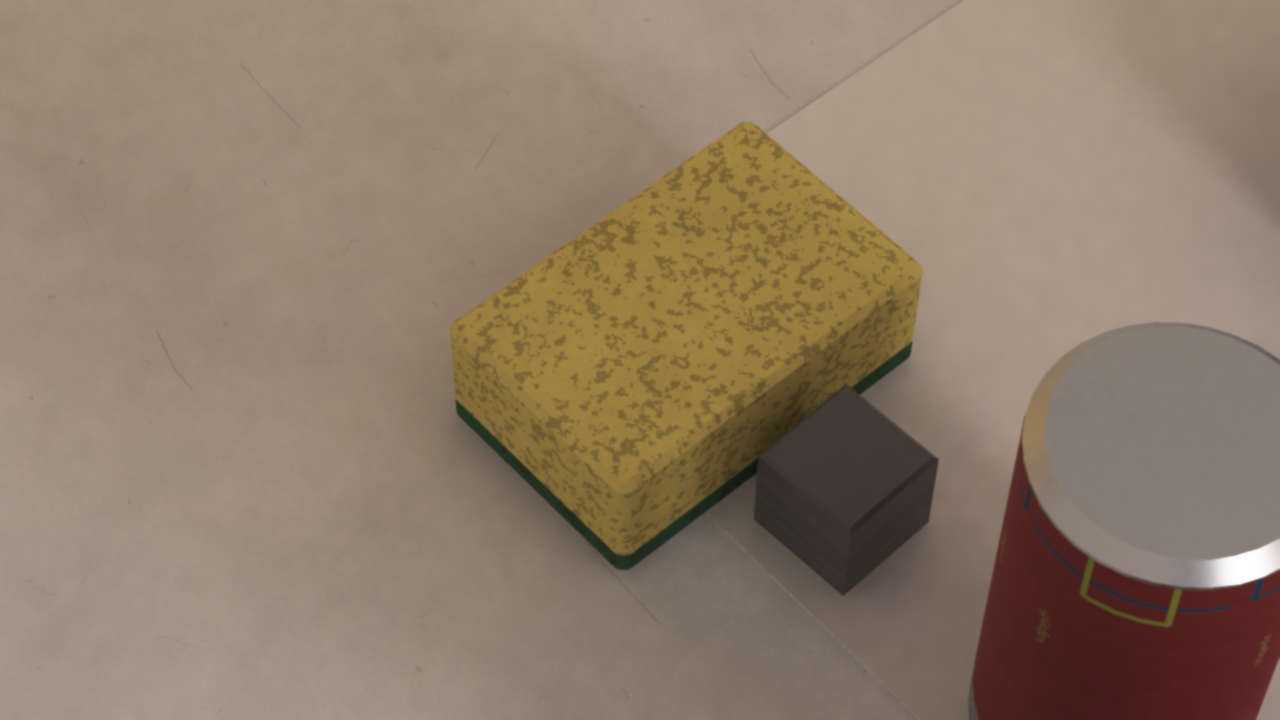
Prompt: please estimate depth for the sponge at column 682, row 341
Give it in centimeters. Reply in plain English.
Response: It's about 71.6 cm away.

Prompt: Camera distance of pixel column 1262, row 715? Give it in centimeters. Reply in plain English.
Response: 70.0 cm from the camera.

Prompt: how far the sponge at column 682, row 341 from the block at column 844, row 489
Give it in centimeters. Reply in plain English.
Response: Approximately 5.5 cm.

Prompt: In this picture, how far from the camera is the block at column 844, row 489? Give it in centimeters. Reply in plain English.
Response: Somewhere near 70.0 cm.

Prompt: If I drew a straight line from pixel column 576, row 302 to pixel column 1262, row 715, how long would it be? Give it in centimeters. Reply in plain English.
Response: Around 19.5 cm, point to point.

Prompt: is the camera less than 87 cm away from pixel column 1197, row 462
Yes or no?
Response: yes

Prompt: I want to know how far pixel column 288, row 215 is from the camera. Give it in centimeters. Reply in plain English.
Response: The depth is 78.8 cm.

